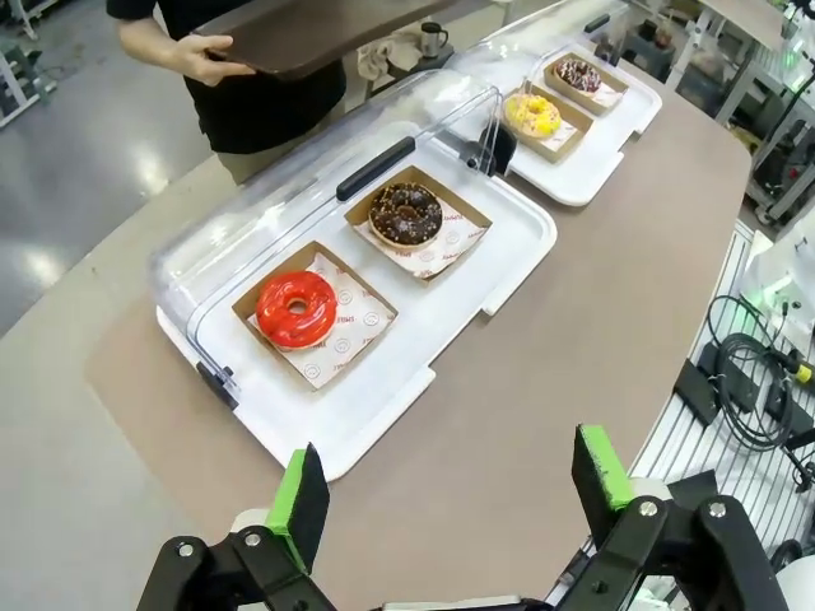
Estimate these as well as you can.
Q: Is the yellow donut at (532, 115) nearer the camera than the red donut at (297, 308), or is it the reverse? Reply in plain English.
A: Should be the red donut.
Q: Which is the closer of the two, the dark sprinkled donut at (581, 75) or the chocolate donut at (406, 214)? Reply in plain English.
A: The chocolate donut is the nearer one.
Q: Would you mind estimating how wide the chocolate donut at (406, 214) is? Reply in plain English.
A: 9.3 cm or so.
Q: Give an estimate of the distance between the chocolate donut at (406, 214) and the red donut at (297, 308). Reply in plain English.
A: My estimate is 18.0 cm.
